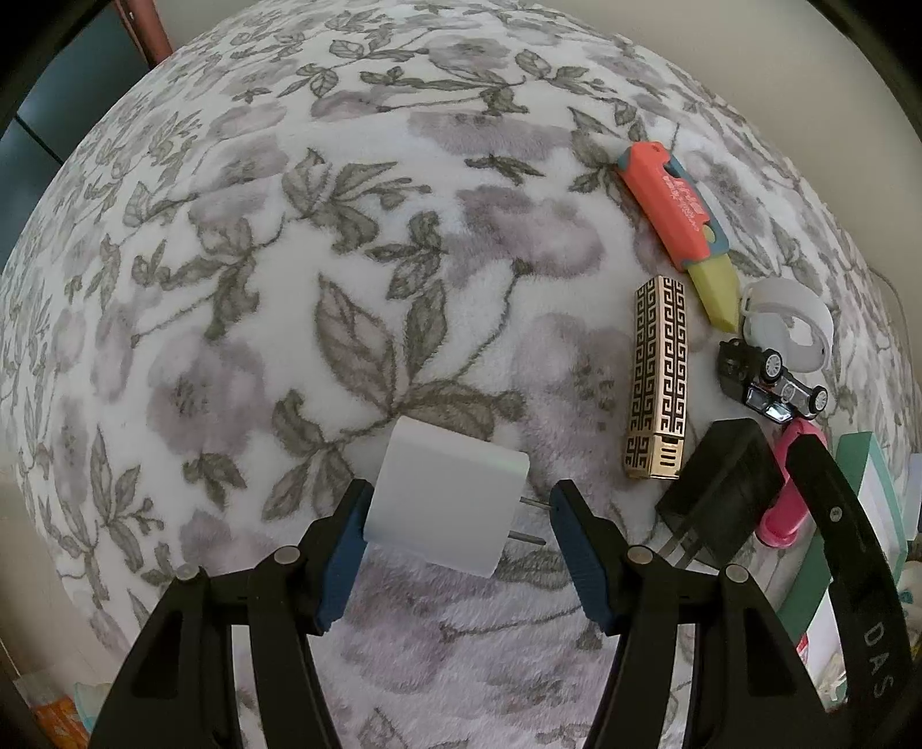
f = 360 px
> When swapping the black charger at (718, 490) and the white plug charger at (444, 499), which object travels toward the left of the frame: the black charger at (718, 490) or the white plug charger at (444, 499)?
[A] the white plug charger
[B] the black charger
B
> To slide the black charger at (718, 490) to the horizontal centre of the photo, which way should it move, left or right?
[A] right
[B] left
B
